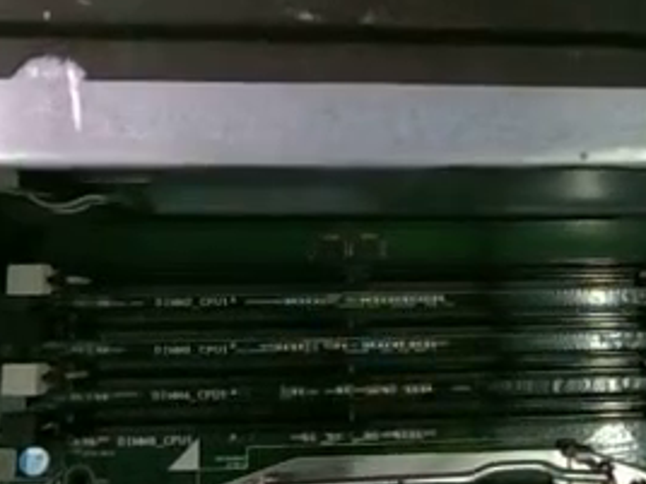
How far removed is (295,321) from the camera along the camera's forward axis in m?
0.219

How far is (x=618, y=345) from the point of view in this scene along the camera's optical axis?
0.224 metres

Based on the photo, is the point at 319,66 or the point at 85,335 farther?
the point at 85,335

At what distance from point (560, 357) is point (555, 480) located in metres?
0.027

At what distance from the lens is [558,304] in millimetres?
224

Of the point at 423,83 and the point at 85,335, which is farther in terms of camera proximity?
the point at 85,335

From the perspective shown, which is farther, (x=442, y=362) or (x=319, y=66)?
(x=442, y=362)

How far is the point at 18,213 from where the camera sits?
0.204 metres

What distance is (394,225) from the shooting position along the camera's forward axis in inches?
8.76

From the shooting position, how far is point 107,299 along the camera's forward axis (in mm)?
215

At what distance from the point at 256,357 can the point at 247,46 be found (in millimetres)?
152

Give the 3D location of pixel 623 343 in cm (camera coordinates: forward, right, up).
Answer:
(22.4, 7.0, -2.3)

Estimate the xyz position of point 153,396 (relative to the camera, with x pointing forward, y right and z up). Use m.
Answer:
(0.216, -0.037, -0.034)

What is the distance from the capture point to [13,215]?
0.673ft

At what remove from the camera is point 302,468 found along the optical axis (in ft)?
0.716

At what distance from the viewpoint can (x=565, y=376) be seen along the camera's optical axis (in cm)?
22.3

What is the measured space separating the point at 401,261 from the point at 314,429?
42 mm

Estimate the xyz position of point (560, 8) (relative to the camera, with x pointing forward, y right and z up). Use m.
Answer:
(0.074, 0.019, 0.019)

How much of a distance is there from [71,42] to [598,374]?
179 mm

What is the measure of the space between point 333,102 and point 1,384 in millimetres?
159

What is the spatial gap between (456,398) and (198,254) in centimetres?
6.7
